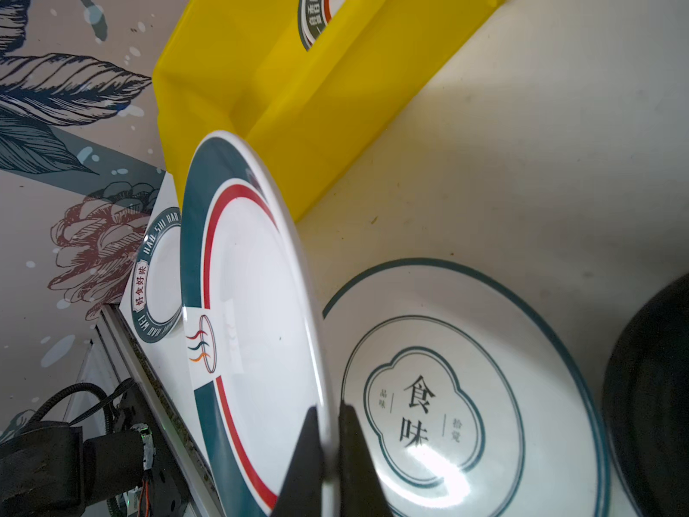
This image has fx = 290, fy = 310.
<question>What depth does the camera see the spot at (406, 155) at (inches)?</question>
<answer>approximately 9.3 in</answer>
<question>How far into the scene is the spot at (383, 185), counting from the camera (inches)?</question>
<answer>approximately 9.6 in</answer>
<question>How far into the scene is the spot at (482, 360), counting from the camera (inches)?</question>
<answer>approximately 7.1 in</answer>
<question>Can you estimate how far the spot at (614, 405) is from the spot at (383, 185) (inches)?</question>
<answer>approximately 7.2 in</answer>
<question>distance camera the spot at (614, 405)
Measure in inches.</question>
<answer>approximately 5.3 in</answer>
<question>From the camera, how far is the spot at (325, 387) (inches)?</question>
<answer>approximately 2.9 in</answer>
